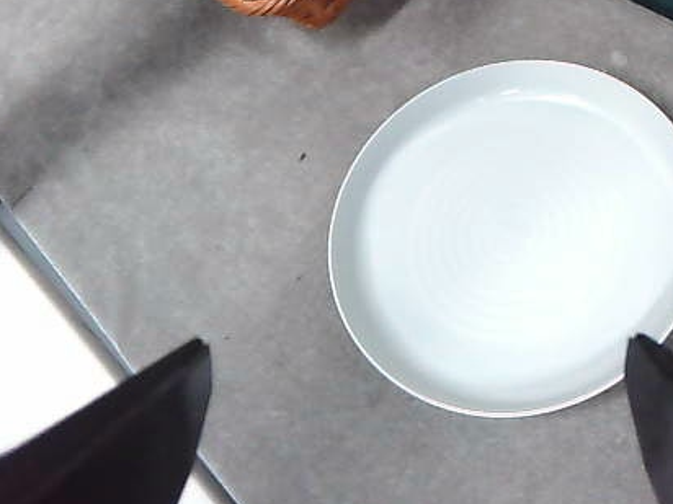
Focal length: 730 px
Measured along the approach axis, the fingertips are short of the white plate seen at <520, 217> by 0.236 meters.
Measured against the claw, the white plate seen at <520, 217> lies right.
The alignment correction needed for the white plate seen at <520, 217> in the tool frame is 0.051 meters right and 0.078 meters down.
